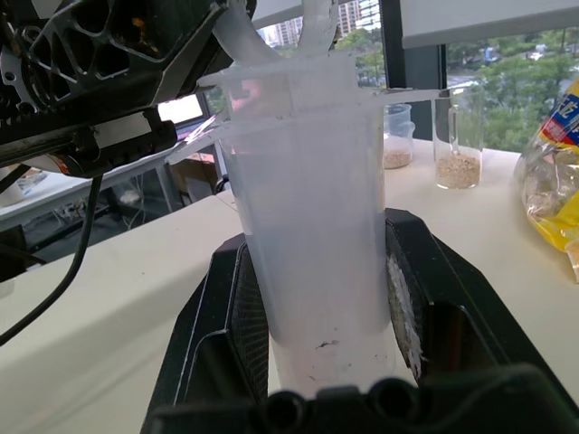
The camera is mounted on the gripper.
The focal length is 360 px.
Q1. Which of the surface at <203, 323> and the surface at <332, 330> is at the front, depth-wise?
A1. The surface at <203, 323>.

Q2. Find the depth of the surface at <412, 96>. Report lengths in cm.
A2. 7.6 cm.

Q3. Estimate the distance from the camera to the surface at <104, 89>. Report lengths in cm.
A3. 8.0 cm.

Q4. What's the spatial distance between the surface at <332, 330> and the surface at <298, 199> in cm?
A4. 3.4 cm.

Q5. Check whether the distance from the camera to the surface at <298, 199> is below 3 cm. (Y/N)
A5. N.

